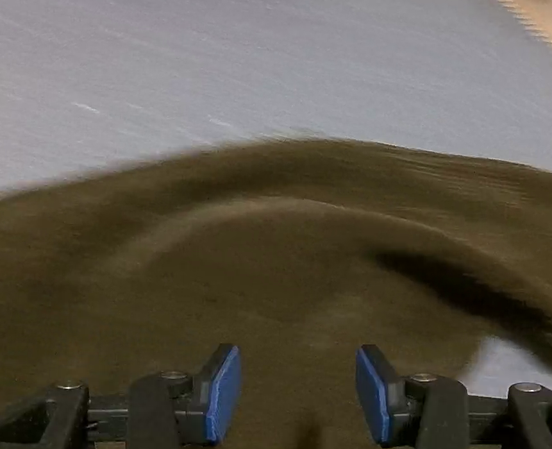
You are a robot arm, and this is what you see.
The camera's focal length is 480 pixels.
Work out how far the point at (x=75, y=18) is from the camera's viewpoint. Report lengths in centimetres.

45.5

So how far away from us is the point at (x=233, y=54) in this picture (centimetres)?

48.5

How far into the scene is the point at (x=55, y=340), counting from the camera (centimetres)?

21.2

